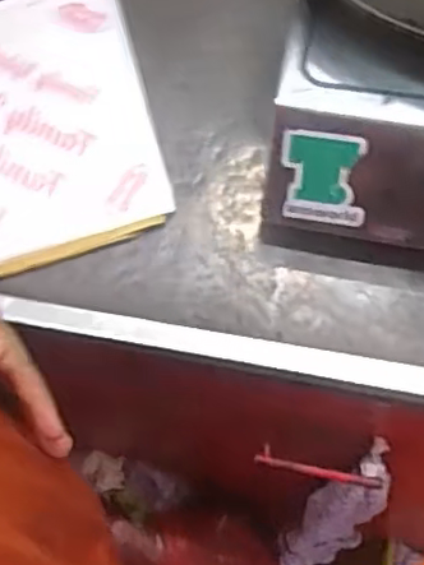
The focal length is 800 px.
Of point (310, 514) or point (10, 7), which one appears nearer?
point (10, 7)

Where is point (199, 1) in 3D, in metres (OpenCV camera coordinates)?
(-0.011, -0.260, 0.717)

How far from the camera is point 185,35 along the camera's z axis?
27.72 inches

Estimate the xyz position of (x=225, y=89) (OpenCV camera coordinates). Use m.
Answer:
(0.012, -0.169, 0.686)

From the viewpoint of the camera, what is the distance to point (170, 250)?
2.052 feet

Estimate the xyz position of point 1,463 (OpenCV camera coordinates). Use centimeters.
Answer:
(-11.3, 9.6, 43.6)

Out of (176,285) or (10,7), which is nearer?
(176,285)

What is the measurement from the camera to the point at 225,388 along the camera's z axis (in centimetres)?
79.3

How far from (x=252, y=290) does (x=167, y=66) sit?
22.3 centimetres

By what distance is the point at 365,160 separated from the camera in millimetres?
550

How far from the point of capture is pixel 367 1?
1.714 feet

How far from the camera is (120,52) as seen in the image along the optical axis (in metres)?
0.688

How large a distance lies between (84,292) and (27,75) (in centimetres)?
21.3

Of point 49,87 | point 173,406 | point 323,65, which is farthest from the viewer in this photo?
point 173,406

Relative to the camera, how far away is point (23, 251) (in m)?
0.621

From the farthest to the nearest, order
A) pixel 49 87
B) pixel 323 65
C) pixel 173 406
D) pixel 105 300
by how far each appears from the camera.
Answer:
pixel 173 406, pixel 49 87, pixel 105 300, pixel 323 65

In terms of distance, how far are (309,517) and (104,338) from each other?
0.378 metres

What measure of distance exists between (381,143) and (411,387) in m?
0.174

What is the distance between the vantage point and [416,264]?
614 millimetres

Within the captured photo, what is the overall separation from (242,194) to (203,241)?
5.2 cm

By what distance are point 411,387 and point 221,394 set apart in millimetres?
259

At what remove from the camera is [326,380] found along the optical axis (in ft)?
1.930
